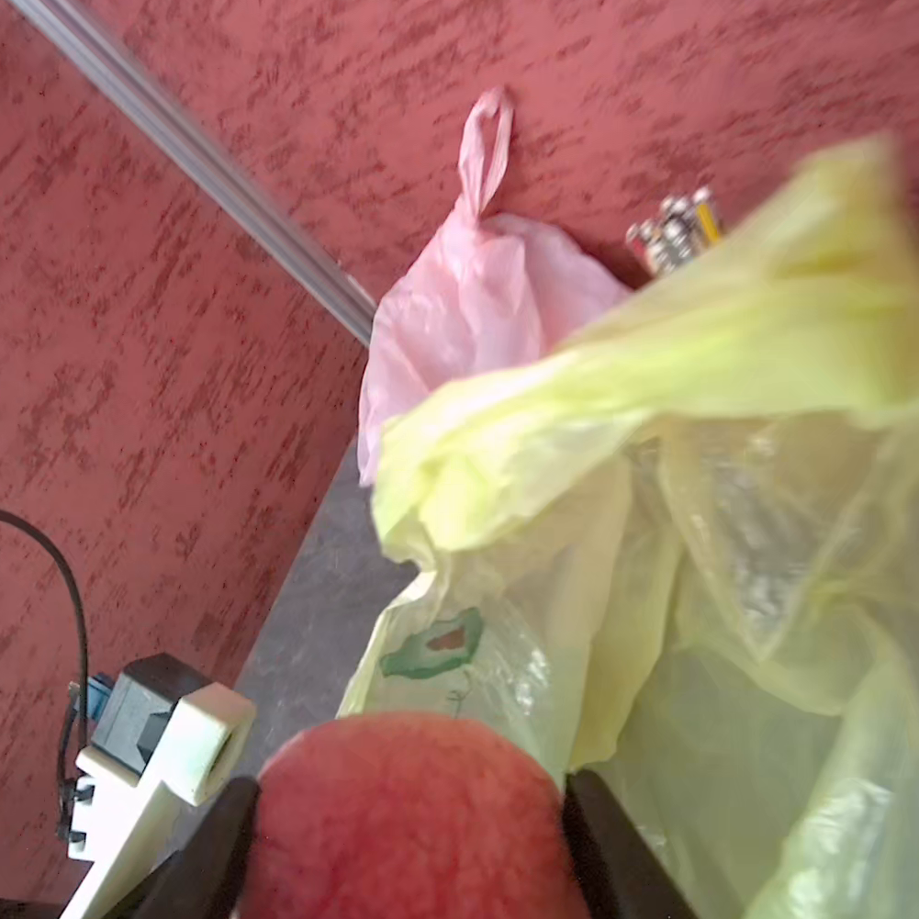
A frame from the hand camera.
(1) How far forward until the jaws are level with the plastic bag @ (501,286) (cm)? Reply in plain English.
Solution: Looks like 43.3 cm.
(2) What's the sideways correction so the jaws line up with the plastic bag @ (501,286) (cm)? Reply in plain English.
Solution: Roughly 7.9 cm to the right for the plastic bag @ (501,286).
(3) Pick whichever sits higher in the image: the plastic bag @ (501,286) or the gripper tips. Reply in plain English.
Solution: The plastic bag @ (501,286) is higher in the image.
